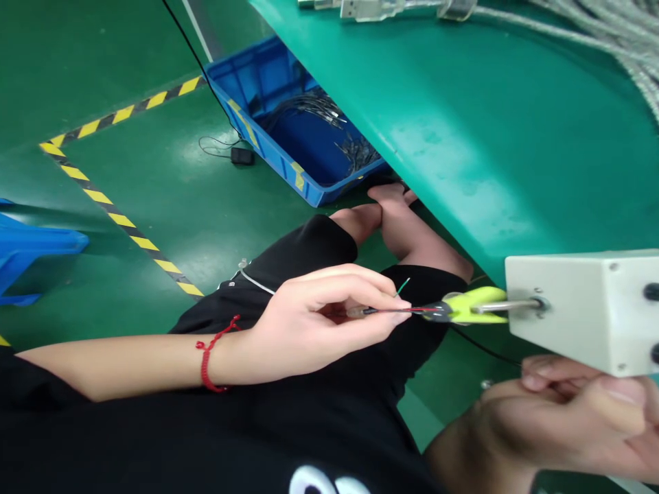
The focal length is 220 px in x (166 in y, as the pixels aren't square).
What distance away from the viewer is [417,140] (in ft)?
0.603

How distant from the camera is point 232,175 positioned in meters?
0.848

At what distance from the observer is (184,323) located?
0.944 ft

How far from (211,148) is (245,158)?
15.2 cm

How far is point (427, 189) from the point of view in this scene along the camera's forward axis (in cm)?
18.6

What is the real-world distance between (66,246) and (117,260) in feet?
0.651

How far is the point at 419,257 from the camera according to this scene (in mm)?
513

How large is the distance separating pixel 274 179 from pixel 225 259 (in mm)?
482

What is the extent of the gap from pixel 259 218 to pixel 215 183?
0.821 ft

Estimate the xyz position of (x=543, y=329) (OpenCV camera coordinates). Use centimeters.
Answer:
(15.6, 8.0, 16.9)

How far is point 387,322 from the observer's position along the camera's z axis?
0.146 metres

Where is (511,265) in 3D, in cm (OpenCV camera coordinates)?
(15.0, 2.1, 18.9)

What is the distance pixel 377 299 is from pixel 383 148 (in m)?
0.158

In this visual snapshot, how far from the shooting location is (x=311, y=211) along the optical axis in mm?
923

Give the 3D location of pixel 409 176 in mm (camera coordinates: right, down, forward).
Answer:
(66, -78, 184)

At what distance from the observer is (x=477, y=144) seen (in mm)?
192

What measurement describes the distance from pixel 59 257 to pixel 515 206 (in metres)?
1.373

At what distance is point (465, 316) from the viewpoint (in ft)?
0.503
